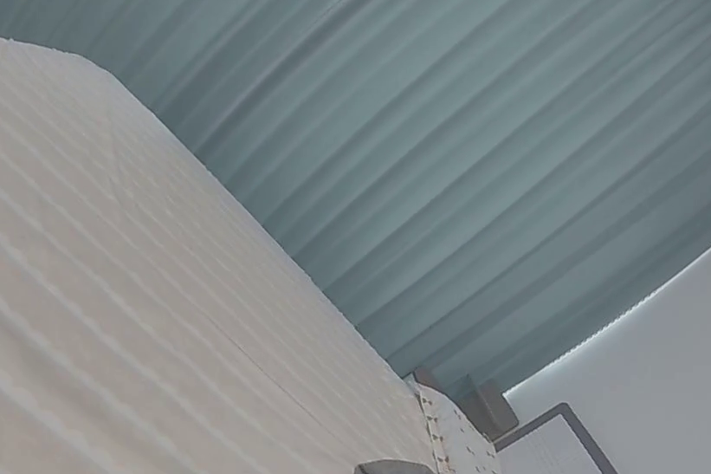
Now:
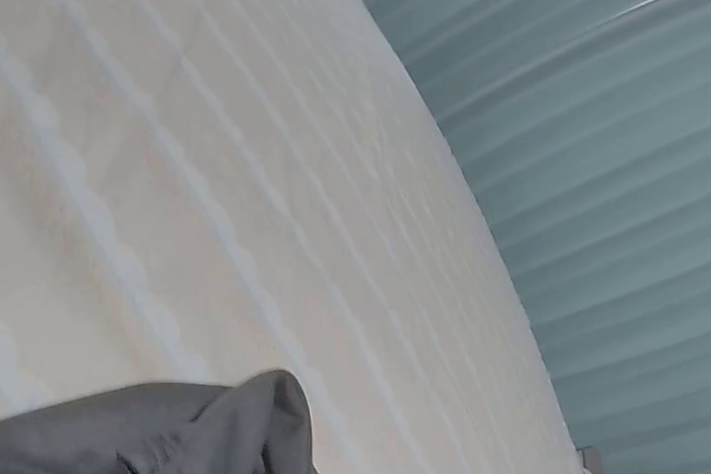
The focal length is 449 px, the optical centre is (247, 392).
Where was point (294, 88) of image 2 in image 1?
[41, 160]
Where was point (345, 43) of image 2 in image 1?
[88, 114]
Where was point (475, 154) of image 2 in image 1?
[236, 165]
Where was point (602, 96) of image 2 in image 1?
[322, 87]
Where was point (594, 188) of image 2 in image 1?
[337, 161]
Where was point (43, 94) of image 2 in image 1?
out of view
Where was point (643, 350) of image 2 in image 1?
[423, 272]
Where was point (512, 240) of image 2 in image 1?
[286, 223]
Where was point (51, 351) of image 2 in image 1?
out of view
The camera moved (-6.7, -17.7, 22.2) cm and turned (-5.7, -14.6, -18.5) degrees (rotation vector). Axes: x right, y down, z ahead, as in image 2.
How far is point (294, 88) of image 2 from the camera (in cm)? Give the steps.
In image 1: (41, 160)
Lens distortion: too large to triangulate
Depth by eye ≈ 37.9 cm
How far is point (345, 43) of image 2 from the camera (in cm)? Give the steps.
In image 1: (88, 114)
Lens distortion: too large to triangulate
Depth by eye ≈ 59.4 cm
